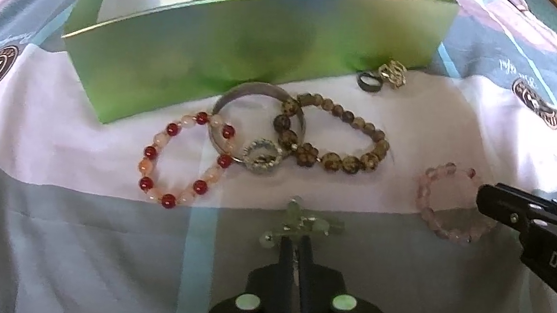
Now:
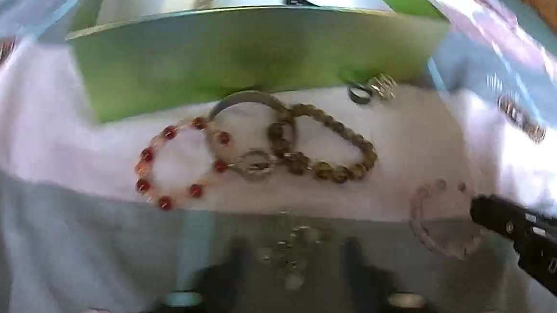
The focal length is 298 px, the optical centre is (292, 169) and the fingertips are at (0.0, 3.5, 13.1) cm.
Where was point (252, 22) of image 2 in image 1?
[254, 11]
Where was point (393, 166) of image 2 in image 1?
[406, 155]
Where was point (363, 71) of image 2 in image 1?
[373, 59]
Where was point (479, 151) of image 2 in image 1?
[496, 138]
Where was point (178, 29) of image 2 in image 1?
[179, 21]
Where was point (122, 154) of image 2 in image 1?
[124, 153]
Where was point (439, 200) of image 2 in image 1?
[450, 189]
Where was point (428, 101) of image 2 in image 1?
[441, 88]
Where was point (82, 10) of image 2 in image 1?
[83, 10]
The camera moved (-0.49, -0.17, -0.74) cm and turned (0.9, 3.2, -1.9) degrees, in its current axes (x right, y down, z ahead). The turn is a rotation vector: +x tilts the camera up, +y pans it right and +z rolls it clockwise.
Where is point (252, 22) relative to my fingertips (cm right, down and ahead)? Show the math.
Same point in image 1: (254, 11)
Lens distortion: too large to triangulate
Depth by eye ≈ 15.0 cm
Right of the camera ≈ -2.2 cm
Down from the camera ≈ -8.2 cm
From the fingertips = (right, down, depth) - fingertips = (-2.2, -8.2, 15.0) - (0.0, 3.5, 13.1) = (-2.2, -11.7, 1.9) cm
Between the fingers? no
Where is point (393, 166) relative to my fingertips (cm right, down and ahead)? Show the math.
Same point in image 1: (406, 155)
Lens distortion: small
Without the rotation = (406, 155) rotated by (-0.9, -3.2, 1.9) degrees = (388, 163)
Parallax in x = 388 - 393 = -5 px, too small to triangulate
Depth by eye ≈ 20.0 cm
Right of the camera ≈ 7.1 cm
Down from the camera ≈ -0.2 cm
From the fingertips = (right, down, depth) - fingertips = (7.1, -0.2, 20.0) - (0.0, 3.5, 13.1) = (7.1, -3.7, 6.9) cm
Between the fingers? no
